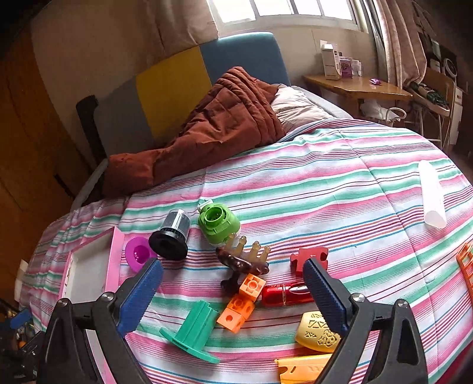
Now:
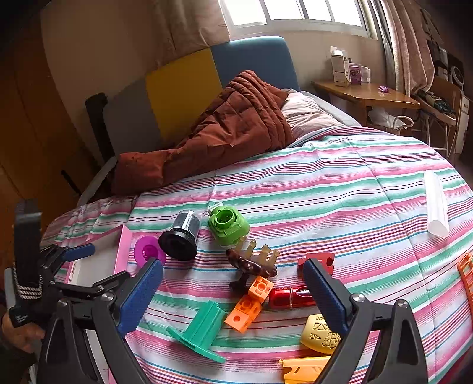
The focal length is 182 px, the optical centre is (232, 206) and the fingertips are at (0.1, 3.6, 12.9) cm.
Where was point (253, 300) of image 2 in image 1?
[245, 298]
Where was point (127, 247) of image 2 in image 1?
[119, 249]
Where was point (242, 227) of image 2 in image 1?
[232, 224]
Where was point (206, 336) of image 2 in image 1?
[198, 336]
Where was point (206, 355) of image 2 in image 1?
[199, 356]
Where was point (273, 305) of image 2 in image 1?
[265, 304]
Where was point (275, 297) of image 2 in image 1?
[267, 294]
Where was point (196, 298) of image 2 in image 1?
[188, 298]
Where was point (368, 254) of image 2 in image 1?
[363, 248]
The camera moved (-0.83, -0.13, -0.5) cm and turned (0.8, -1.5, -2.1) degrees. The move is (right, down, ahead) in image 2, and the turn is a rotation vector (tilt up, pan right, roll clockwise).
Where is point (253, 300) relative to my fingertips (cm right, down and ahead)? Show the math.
Same point in image 1: (245, 298)
Lens distortion: too large to triangulate
Depth by eye ≈ 17.5 cm
Right of the camera ≈ 2.2 cm
Down from the camera ≈ 10.1 cm
From the fingertips = (right, down, depth) − fingertips = (2.2, 10.1, 17.5) − (0.1, 3.6, 12.9) = (2.1, 6.5, 4.6) cm
Would the fingertips close on that exact spot? no
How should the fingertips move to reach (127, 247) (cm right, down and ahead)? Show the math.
Same point in image 1: (119, 249)
Lens distortion: too large to triangulate
Depth by eye ≈ 29.4 cm
Right of the camera ≈ -19.7 cm
Down from the camera ≈ 7.8 cm
From the fingertips = (right, down, depth) − fingertips = (-19.7, 7.8, 29.4) − (0.1, 3.6, 12.9) = (-19.8, 4.2, 16.5) cm
Would the fingertips close on that exact spot? no
